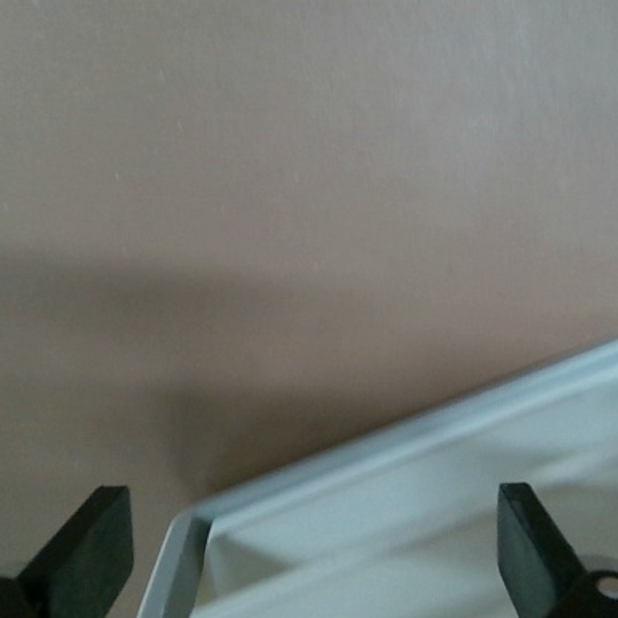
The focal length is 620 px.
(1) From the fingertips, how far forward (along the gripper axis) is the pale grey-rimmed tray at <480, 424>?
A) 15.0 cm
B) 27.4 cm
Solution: A)
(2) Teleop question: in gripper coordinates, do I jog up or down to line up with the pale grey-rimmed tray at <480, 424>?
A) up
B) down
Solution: B)
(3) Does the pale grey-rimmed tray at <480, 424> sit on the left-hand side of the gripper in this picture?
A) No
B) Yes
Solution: A)
